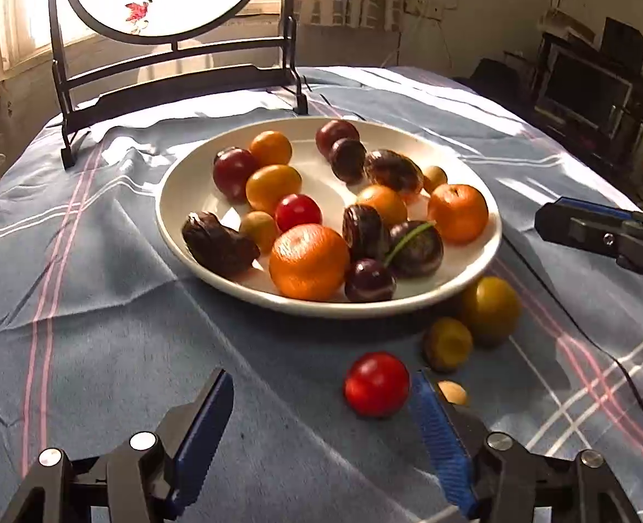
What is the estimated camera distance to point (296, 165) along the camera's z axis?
31.0cm

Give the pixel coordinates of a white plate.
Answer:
[479, 254]

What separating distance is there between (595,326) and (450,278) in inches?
5.19

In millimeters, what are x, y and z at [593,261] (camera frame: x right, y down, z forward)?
(261, -7, 248)

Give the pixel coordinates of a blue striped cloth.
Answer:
(105, 342)

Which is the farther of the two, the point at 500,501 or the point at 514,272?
the point at 514,272

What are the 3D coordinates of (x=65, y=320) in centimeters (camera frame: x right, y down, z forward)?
(-16.7, 3.5, 17.2)

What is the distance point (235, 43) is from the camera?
0.416 m

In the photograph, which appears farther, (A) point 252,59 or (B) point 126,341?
(A) point 252,59

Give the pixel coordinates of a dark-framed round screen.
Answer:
(171,1)

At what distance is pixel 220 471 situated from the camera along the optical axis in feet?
0.404

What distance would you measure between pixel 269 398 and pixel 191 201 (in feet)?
0.531

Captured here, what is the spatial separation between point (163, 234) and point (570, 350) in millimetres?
272

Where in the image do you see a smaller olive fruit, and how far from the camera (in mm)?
[447, 343], 160 mm

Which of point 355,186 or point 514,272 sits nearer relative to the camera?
point 514,272

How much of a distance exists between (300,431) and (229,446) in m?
0.034

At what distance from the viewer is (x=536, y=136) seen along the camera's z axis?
483mm

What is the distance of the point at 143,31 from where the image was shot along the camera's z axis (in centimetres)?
33.9

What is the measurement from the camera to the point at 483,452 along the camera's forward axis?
66 mm

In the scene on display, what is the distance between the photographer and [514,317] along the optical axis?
0.553ft

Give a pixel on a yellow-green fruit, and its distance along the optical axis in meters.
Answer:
(490, 309), 0.165 meters

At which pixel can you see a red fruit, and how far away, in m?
[375, 383], 0.138 m

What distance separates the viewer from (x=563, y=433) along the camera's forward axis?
135 mm
